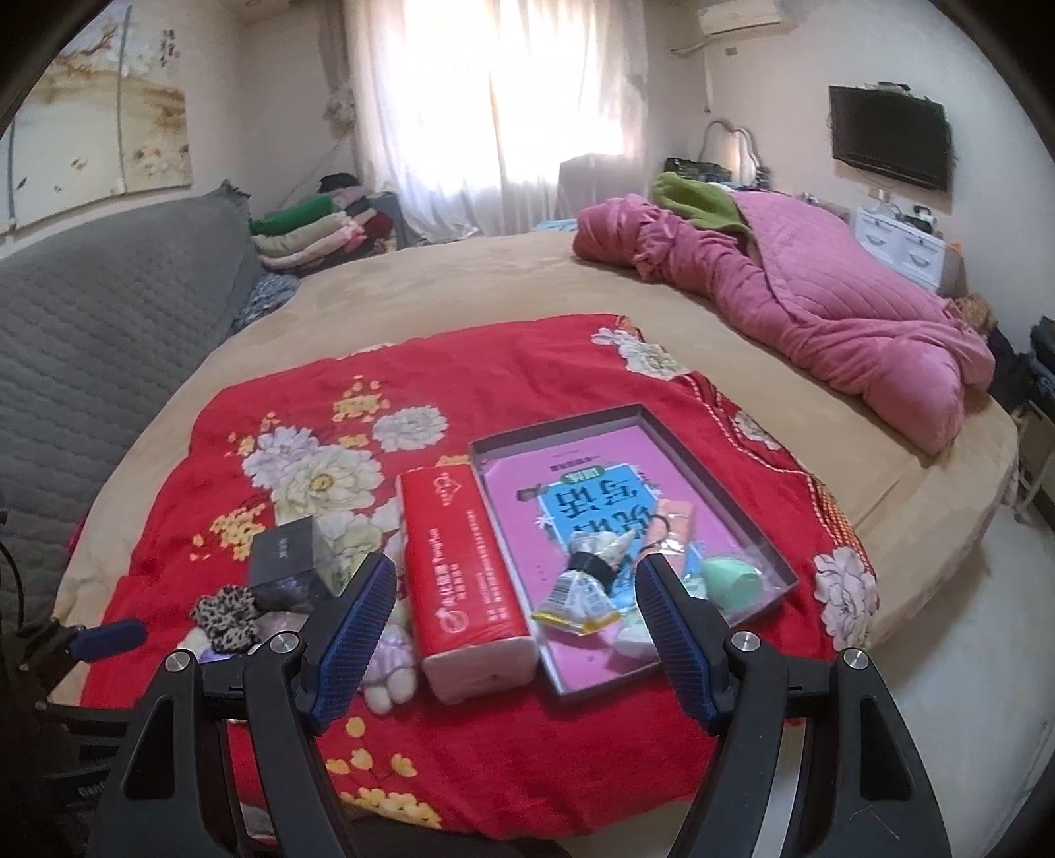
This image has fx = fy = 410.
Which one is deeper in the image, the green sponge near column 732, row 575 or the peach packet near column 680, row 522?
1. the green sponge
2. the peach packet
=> 2
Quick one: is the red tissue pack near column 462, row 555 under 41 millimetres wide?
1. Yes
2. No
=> 2
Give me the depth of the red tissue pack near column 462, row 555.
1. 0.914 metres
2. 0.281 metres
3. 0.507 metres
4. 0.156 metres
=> 2
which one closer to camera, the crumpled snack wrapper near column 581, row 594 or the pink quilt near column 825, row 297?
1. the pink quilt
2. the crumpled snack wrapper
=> 2
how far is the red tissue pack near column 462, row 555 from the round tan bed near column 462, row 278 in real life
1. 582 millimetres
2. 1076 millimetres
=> 2
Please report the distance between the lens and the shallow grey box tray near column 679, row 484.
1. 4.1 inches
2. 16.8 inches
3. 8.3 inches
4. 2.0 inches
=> 2
